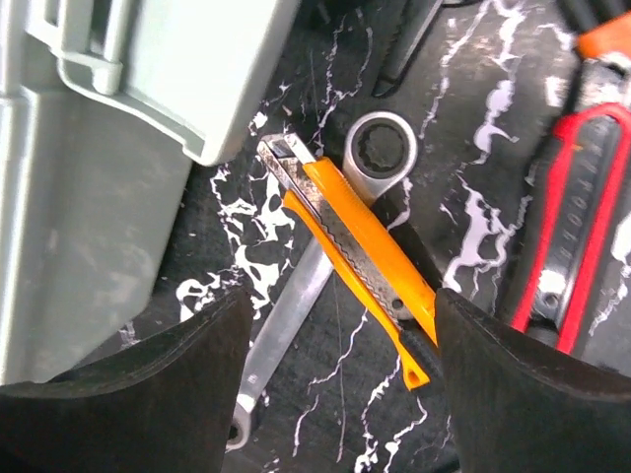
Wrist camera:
Comparing pixel 466,324 with pixel 403,327, the nearer to the camera is pixel 466,324.
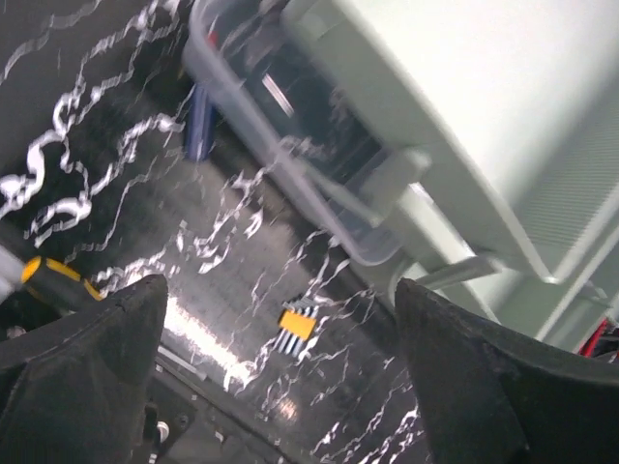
Comparing pixel 487,384 with pixel 602,292, the nearer to the camera is pixel 487,384.
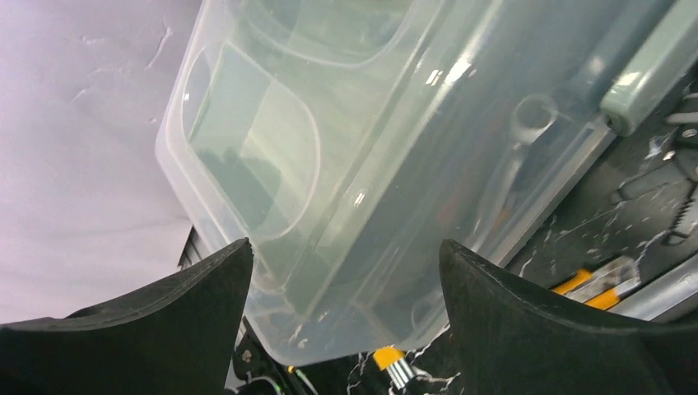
Comparing pixel 625,197 with pixel 65,117, the nearer to the camera is pixel 625,197.
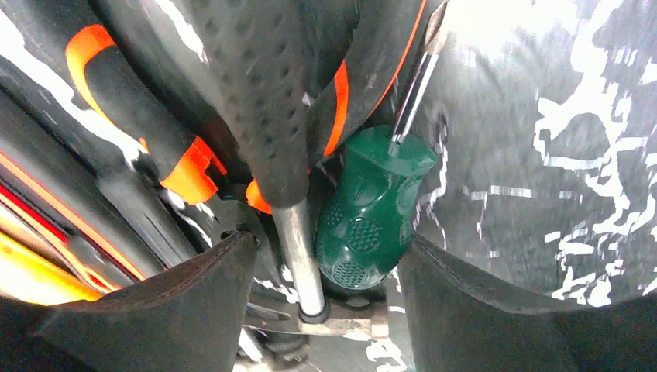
Comparing pixel 282,67 with pixel 503,55, the nearer to the camera is pixel 282,67.
